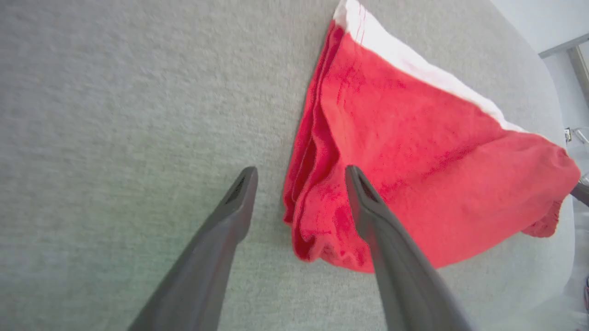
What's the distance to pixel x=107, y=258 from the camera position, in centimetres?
9.0 cm
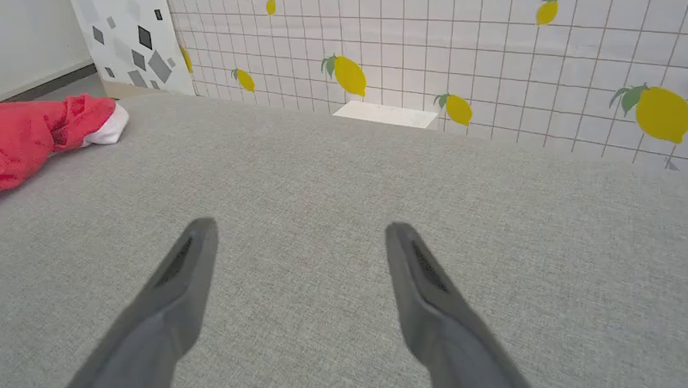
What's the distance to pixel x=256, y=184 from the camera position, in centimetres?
34.5 cm
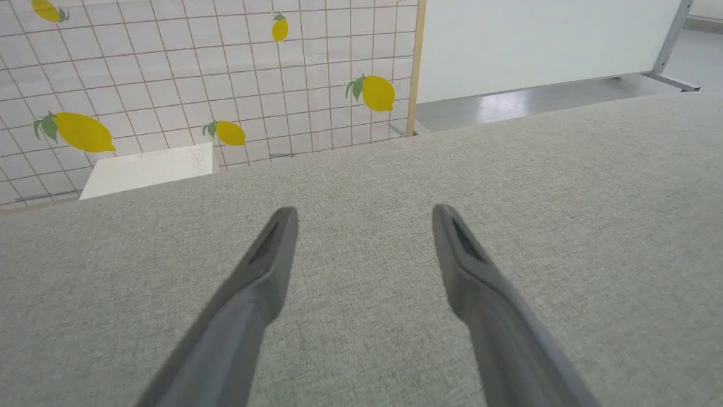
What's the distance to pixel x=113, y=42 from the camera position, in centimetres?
53.7 cm
